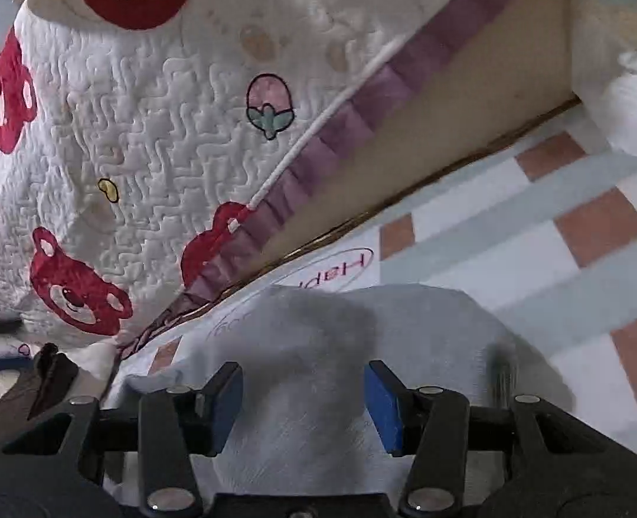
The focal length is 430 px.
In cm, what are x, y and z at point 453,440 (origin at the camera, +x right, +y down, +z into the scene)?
(2.5, 3.3, 7.3)

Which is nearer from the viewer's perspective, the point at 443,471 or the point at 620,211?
the point at 443,471

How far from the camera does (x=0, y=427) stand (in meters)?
0.57

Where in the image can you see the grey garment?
(337, 372)

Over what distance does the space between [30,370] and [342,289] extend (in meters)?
0.61

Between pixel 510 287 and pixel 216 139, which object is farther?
pixel 216 139

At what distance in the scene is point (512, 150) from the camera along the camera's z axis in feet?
1.49

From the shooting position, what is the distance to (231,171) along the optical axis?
0.55 metres

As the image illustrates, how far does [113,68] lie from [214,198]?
22.6cm

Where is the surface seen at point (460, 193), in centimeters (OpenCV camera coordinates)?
(15.6, -7.2, 46.3)

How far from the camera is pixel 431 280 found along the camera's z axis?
0.39 metres

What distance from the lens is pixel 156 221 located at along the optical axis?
0.61m

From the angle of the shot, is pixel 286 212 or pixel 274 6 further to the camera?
pixel 286 212

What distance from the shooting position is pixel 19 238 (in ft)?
2.25

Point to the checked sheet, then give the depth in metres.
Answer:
(633, 277), 0.248 metres

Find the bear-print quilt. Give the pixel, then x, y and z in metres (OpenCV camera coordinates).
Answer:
(143, 112), at (-0.225, -0.191, 0.515)

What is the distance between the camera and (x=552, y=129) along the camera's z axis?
42.6cm

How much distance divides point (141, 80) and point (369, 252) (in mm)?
354

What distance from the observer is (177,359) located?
623 millimetres

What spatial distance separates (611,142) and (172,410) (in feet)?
1.43
